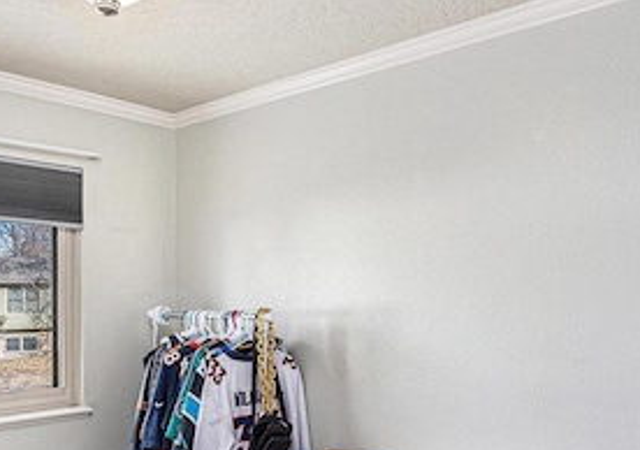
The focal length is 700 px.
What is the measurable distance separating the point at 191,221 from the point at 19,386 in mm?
1230

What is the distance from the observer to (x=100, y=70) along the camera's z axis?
3.15m

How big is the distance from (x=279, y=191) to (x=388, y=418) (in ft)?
3.90

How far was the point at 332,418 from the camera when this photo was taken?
3.05 m

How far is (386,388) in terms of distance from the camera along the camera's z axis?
2883 mm

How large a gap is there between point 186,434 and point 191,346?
0.41m

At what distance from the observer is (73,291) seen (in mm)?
3383

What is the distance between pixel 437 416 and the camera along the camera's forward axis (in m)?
2.72

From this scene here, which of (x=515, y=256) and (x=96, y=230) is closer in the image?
(x=515, y=256)

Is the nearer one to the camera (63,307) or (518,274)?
(518,274)

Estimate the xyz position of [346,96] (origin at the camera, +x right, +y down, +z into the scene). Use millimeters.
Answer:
(105, -543, 3157)

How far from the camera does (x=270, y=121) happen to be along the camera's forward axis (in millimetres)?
3452

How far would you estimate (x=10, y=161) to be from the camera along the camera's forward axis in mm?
3174

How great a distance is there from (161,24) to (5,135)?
1031mm

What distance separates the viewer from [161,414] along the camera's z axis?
10.1 feet

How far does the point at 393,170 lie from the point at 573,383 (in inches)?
43.4

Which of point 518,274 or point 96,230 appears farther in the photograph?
point 96,230

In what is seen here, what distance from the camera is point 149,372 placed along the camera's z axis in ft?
10.6

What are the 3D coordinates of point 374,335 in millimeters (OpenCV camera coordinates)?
(224, 474, 2939)

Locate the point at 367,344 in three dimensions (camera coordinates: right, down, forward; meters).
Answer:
(0.20, 0.52, 2.96)

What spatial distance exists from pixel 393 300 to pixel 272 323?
60cm
